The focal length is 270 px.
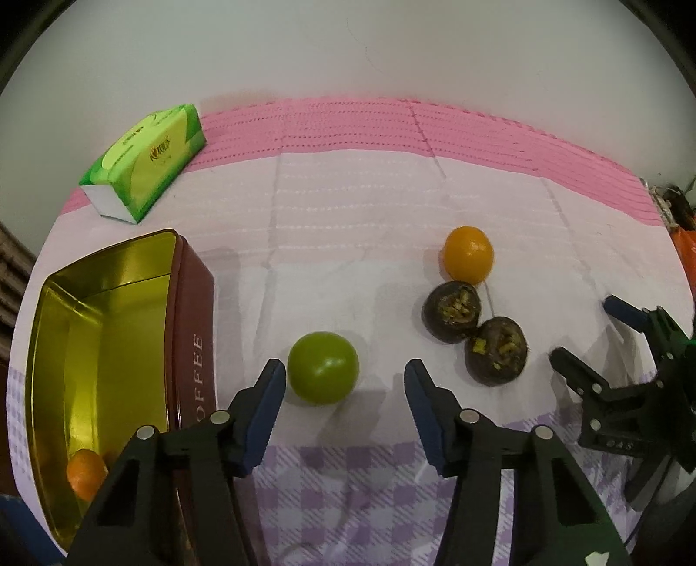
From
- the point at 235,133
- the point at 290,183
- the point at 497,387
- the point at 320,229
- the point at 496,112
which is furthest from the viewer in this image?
the point at 496,112

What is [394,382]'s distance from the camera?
0.147 metres

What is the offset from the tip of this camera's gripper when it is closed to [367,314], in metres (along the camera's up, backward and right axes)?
(0.024, -0.035, 0.013)

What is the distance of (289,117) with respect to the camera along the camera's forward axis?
0.274 metres

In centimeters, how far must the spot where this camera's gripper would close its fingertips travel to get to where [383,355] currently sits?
3.2

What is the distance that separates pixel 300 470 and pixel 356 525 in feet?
0.152

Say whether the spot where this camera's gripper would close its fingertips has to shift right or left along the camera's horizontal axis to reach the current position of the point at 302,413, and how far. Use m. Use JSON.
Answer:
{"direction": "left", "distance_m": 0.024}

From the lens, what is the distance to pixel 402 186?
216 mm

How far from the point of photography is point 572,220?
213 mm

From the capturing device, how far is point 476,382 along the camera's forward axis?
146mm

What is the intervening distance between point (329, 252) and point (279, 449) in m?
0.130

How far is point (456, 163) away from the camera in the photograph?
237 millimetres

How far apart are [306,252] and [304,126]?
185mm

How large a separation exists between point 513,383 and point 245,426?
0.158 m

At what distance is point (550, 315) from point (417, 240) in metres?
0.122

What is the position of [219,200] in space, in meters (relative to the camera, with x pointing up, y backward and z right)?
(0.085, -0.210, -0.113)

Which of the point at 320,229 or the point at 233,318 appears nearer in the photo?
the point at 233,318

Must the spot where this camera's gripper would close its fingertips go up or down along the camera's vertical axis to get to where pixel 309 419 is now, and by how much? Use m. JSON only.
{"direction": "down", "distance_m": 0.033}

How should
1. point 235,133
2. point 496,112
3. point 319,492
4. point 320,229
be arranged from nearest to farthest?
point 319,492 → point 320,229 → point 235,133 → point 496,112

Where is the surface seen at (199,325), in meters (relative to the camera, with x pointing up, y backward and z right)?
(-0.017, -0.141, -0.087)

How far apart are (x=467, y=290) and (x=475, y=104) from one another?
0.342 m

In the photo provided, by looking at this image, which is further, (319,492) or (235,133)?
(235,133)

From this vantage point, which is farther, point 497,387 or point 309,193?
point 309,193

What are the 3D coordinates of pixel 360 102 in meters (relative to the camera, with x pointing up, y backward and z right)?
(0.259, -0.292, 0.019)

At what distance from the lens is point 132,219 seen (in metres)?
0.198

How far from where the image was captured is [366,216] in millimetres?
199

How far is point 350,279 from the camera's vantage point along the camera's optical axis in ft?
0.575
